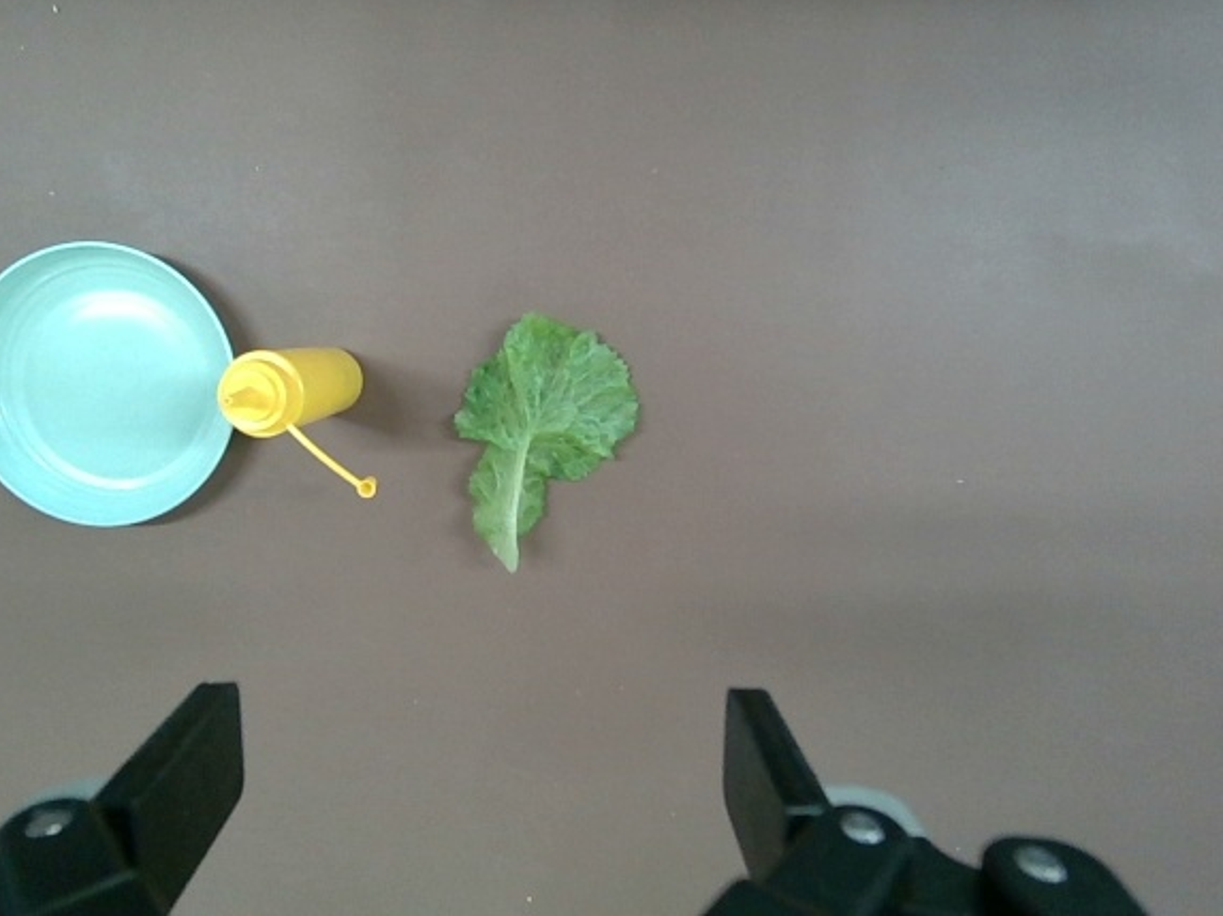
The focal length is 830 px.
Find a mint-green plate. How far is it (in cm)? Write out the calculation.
Pixel: (97, 355)
Edge pixels: (94, 242), (94, 524)
Size in the image = 524 - 242 = 282 px
Physical size: about 19.8 cm
Distance from the camera = focal length * physical size / size in the image = 830 * 19.8 / 282 = 58.3 cm
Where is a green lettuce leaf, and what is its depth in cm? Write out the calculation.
Pixel: (551, 404)
Edge pixels: (472, 496), (601, 344)
Size in the image = sqrt((601 - 472)^2 + (496 - 344)^2) = 199 px
Physical size: about 13.8 cm
Distance from the camera = focal length * physical size / size in the image = 830 * 13.8 / 199 = 57.6 cm
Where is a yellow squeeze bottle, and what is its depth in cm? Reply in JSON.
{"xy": [272, 391], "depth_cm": 43.8}
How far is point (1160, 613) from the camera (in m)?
0.592
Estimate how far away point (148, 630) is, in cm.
61.3
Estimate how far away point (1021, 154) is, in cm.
56.3
